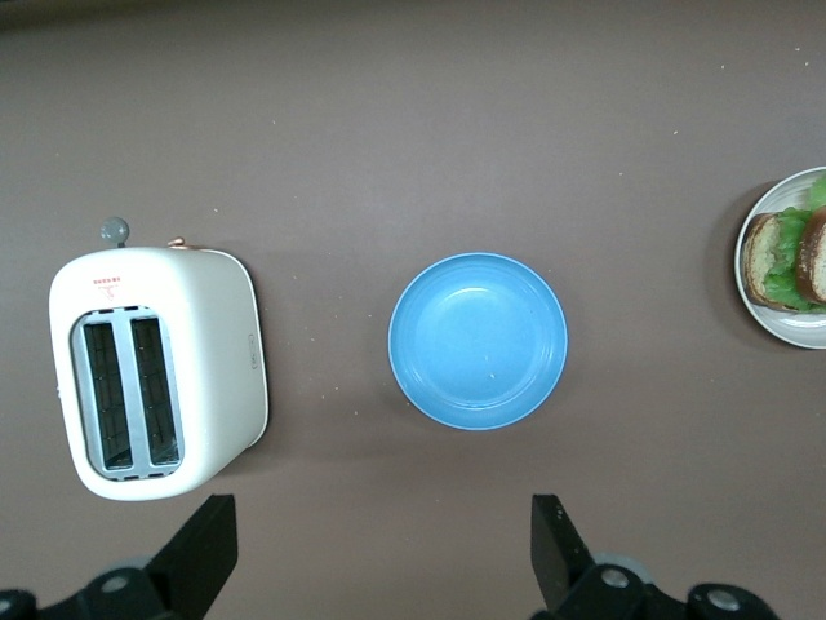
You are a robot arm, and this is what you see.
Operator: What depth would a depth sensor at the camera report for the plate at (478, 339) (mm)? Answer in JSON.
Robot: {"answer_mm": 570}
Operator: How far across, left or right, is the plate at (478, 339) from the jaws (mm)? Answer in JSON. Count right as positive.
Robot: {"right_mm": 79}
